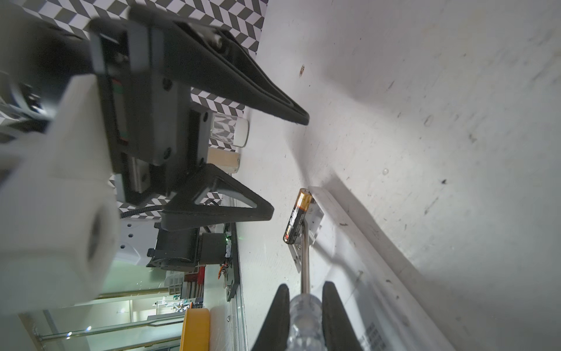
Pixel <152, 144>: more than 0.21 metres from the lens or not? No.
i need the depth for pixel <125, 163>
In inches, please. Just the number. 4.6
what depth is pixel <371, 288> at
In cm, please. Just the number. 9.2
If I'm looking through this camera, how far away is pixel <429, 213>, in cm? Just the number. 8.2
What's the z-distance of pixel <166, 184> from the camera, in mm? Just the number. 142
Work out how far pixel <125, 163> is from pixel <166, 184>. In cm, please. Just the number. 2.8
